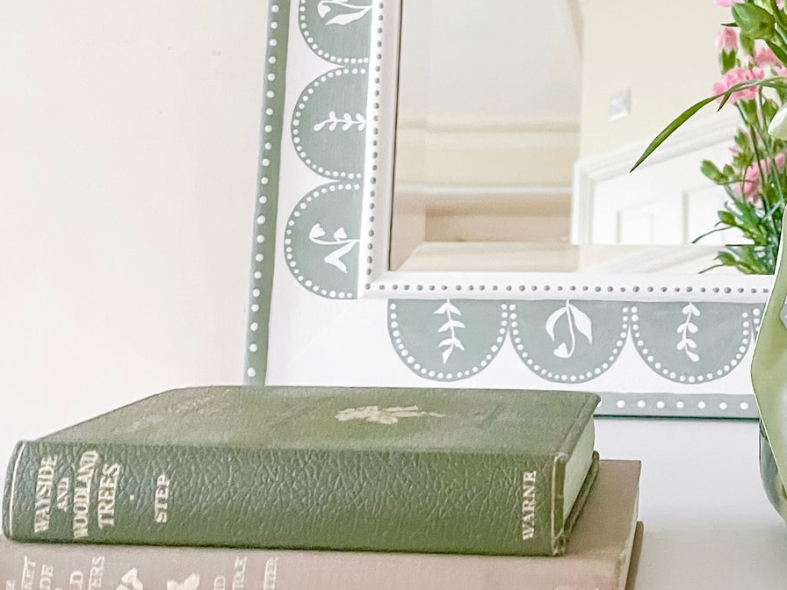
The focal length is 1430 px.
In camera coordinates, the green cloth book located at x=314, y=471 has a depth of thirty-five centimetres.
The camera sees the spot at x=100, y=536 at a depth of thirty-five centimetres.
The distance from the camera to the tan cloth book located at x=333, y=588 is thirty-four centimetres.
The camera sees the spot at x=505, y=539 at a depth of thirty-four centimetres.
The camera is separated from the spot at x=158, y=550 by thirty-five centimetres.
